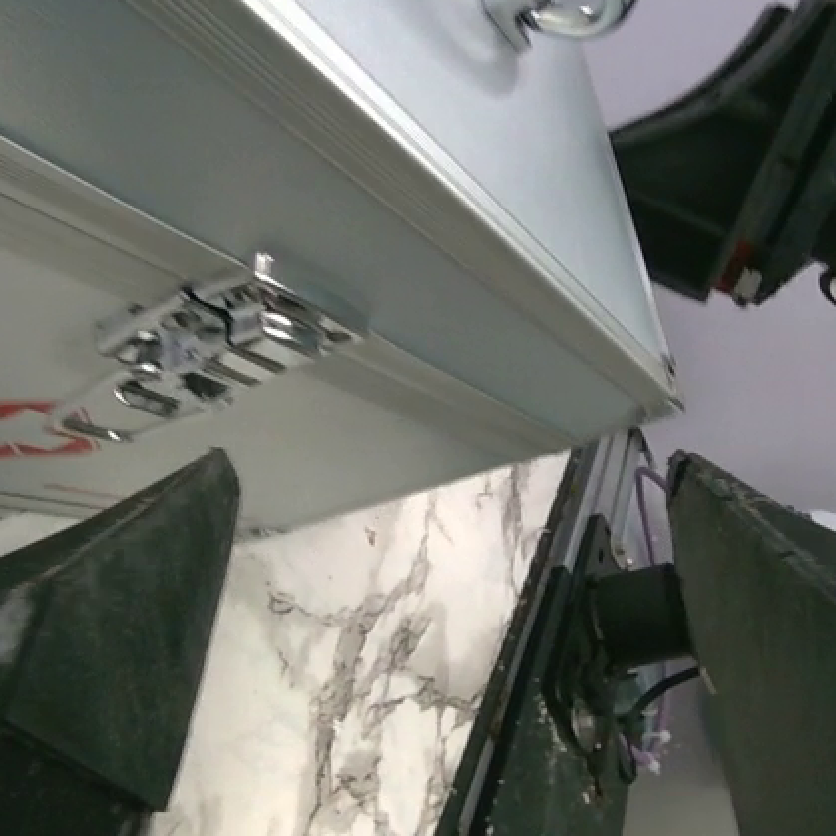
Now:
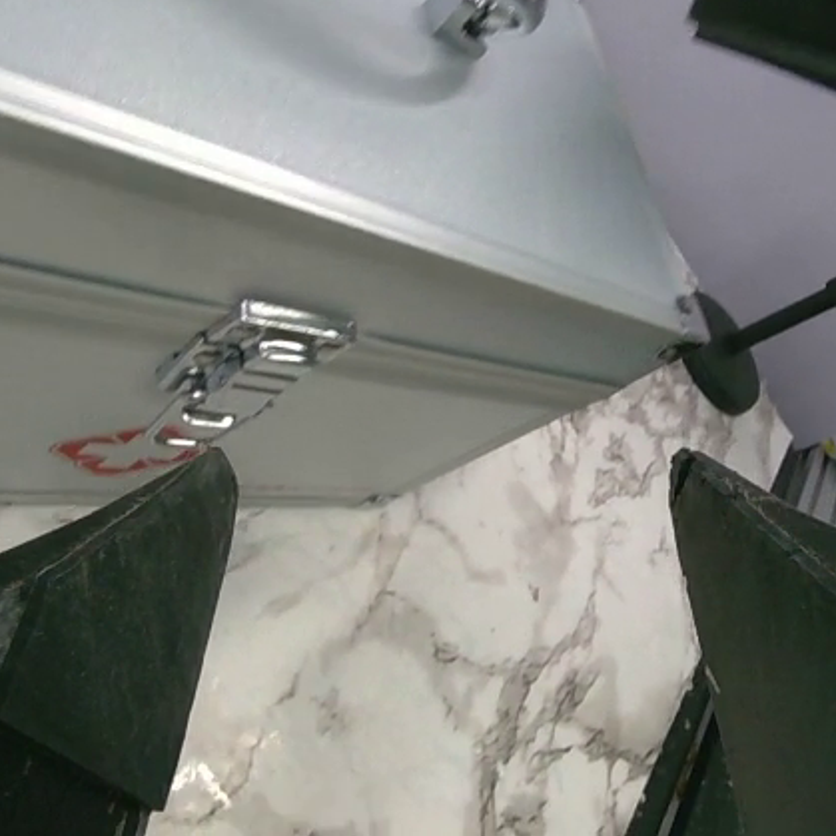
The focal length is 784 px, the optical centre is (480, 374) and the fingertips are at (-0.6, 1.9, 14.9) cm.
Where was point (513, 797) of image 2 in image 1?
[349, 755]
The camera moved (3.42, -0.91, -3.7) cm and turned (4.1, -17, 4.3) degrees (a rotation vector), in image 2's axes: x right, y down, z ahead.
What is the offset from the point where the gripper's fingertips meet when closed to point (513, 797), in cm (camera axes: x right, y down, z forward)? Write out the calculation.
Match in image 1: (349, 755)
Lens distortion: small
Corrected for the turn = (349, 755) rotated by (-4.1, 17, -4.3) degrees = (615, 828)
Shift in x = 615 − 513 = 102 px
Pixels from centre = 615 − 480 = 135 px
Depth = (focal length × move right − pixels from centre × move ahead) ÷ shift = (784 × 3.42 − 135 × (-3.7)) ÷ 102 = (2681.28 − (-499.5)) ÷ 102 = 3180.78 ÷ 102 = 31.2 cm
Right of the camera ≈ 1.3 cm
Down from the camera ≈ 17.0 cm
Offset = (right, down, depth) − fingertips = (1.3, 17.0, 31.2) − (-0.6, 1.9, 14.9) = (1.9, 15.1, 16.3) cm
Between the fingers? no
